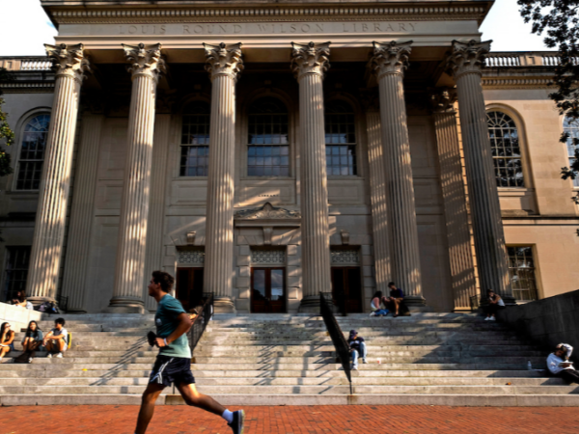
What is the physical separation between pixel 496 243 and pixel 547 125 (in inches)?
362

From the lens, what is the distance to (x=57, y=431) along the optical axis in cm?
623

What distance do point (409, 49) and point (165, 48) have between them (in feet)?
29.9

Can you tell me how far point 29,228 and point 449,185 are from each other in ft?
58.3

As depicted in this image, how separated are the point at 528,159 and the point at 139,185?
1668 cm

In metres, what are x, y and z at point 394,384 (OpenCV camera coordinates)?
(1.97, 3.16, 9.56)

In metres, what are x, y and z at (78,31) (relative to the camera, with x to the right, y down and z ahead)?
(-8.04, -7.08, 18.86)

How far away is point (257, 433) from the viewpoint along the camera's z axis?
611 cm

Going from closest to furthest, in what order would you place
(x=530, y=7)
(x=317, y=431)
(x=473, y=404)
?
(x=317, y=431), (x=473, y=404), (x=530, y=7)

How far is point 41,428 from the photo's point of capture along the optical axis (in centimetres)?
640

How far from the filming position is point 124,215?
1684 centimetres

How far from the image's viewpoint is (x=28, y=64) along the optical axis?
2366 centimetres

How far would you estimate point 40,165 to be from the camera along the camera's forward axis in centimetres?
2239

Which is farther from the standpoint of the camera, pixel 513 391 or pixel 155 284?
pixel 513 391

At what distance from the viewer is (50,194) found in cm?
1678

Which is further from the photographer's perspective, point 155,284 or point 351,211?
point 351,211

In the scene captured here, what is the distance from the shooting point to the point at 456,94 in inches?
816

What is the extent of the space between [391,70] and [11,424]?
53.6ft

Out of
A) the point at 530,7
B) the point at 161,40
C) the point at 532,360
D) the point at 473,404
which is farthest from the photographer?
the point at 161,40

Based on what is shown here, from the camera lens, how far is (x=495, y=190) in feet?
57.9

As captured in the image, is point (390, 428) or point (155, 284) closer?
point (155, 284)

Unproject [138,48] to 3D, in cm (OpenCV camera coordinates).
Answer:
(-560, -623, 1841)

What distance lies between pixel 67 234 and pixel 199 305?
29.7 ft
